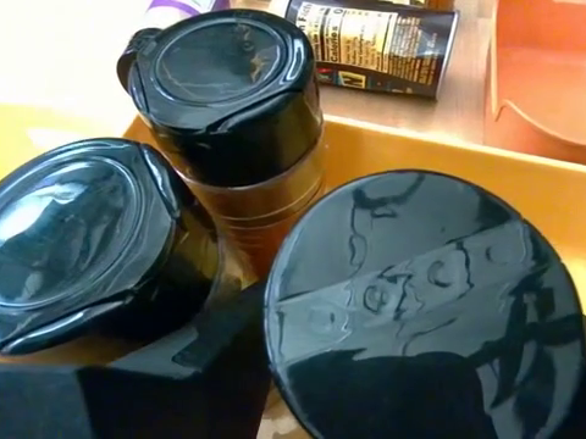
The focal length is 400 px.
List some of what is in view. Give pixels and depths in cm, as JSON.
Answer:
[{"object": "dark labelled bottle", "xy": [372, 49], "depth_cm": 21.7}]

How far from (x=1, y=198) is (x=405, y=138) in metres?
0.12

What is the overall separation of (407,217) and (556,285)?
25 millimetres

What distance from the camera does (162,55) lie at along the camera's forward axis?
0.332 ft

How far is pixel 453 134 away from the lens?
22.4 cm

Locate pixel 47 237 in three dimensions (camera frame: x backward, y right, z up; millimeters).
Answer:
(-72, -42, -3)

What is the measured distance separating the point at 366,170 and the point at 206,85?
8.9cm

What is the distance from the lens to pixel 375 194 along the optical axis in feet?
0.22

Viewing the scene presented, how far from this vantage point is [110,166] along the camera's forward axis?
0.08m

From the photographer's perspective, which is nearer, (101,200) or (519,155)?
(101,200)

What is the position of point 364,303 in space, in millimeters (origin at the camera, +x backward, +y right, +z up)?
(-60, 11, -13)

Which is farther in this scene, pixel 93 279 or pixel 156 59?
pixel 156 59

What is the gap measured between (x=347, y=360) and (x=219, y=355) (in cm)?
2.2

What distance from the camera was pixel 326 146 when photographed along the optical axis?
0.538 feet

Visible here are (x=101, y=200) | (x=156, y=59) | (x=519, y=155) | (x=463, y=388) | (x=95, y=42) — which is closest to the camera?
(x=463, y=388)

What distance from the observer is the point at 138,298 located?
66mm

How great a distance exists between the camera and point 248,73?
96 mm

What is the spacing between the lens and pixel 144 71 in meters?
0.10
